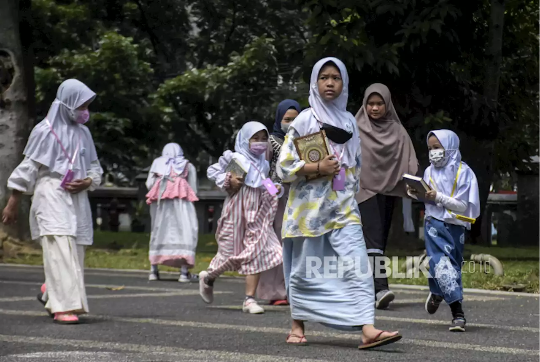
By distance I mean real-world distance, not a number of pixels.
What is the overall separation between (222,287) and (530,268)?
418 cm

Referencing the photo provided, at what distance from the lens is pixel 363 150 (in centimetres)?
1079

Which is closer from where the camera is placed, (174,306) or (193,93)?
(174,306)

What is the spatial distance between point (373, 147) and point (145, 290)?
352cm

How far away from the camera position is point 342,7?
17.5 meters

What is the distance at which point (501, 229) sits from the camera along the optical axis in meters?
25.9

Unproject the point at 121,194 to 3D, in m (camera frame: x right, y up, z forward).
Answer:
(-4.23, -0.40, 35.56)

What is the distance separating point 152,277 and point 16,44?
6349mm

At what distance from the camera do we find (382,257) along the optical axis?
10711 mm

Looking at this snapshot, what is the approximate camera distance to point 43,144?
9.30m

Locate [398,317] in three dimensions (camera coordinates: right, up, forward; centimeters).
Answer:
(99, -105, 966)

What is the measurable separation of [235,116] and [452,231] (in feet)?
70.9

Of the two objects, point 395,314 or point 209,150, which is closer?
point 395,314

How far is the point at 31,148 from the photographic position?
9289 millimetres

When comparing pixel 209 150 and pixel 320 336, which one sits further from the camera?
pixel 209 150

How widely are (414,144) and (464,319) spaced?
10.2m

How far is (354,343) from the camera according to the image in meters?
7.75

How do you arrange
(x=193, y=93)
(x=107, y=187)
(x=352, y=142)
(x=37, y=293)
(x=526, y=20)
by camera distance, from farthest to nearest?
(x=107, y=187) → (x=193, y=93) → (x=526, y=20) → (x=37, y=293) → (x=352, y=142)

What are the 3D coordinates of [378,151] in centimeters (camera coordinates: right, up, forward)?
(93, 26, 1071)

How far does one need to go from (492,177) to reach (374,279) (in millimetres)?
14851

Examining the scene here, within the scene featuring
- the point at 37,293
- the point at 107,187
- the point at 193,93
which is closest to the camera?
the point at 37,293

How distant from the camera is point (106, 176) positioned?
35.0m

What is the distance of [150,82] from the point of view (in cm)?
2966
